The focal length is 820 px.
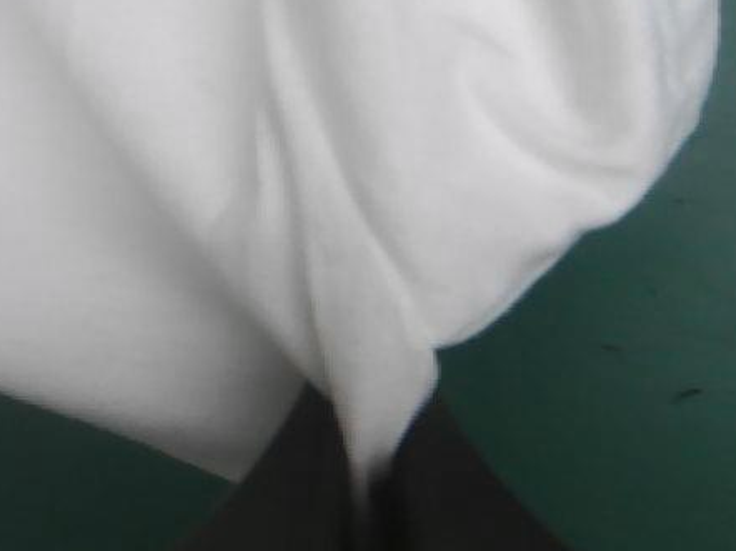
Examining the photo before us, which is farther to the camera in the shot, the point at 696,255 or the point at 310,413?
the point at 696,255

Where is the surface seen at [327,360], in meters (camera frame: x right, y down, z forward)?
(-0.006, 0.012, 0.121)

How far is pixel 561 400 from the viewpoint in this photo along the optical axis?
0.178 m

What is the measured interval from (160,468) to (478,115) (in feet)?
0.358

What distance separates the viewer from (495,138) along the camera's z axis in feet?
0.458

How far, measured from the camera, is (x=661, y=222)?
0.164 m

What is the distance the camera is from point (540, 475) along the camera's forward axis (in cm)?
18.3

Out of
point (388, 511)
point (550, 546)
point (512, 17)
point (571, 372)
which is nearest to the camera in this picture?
point (550, 546)

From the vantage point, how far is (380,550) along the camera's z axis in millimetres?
105

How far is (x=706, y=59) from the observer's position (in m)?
0.150

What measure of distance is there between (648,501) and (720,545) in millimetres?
18

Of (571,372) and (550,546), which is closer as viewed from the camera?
(550,546)

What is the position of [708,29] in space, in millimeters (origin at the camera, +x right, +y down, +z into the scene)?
(62, -45, 147)

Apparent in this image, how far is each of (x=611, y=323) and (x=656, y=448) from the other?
0.029 m

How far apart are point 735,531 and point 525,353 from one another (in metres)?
0.059

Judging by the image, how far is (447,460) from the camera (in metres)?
0.092

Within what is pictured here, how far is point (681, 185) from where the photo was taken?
6.36 inches

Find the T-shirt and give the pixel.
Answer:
(247, 95)
